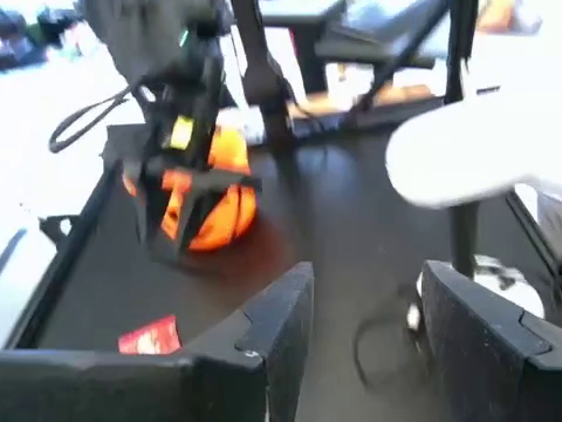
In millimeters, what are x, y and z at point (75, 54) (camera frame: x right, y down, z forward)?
(-917, -703, 1806)

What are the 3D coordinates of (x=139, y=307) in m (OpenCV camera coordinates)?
(-0.200, 0.139, 0.564)

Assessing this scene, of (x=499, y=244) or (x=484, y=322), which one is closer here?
(x=484, y=322)

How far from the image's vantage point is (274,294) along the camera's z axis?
3.27 inches

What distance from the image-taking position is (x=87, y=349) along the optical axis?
53.2 centimetres

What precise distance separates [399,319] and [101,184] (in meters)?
0.642

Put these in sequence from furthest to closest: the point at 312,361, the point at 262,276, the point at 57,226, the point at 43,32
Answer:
the point at 43,32, the point at 57,226, the point at 262,276, the point at 312,361

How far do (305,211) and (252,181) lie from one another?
272 mm

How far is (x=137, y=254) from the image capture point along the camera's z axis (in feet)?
2.115

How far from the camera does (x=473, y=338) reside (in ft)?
0.220

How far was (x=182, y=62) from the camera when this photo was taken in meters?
0.332

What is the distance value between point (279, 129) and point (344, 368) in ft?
1.588

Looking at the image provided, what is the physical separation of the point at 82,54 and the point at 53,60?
138mm

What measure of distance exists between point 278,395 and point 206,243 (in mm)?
530

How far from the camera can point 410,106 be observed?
76.6 cm

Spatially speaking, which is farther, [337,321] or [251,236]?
[251,236]

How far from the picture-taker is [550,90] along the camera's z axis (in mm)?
190

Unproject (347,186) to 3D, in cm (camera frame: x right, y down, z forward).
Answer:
(11.6, -4.2, 65.3)

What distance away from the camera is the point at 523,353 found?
0.053 m

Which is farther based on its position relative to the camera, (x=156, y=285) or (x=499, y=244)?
(x=156, y=285)

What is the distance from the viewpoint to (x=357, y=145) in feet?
2.396

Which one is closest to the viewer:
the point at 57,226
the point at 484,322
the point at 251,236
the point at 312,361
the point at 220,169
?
the point at 484,322

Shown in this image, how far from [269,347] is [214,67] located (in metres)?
0.348
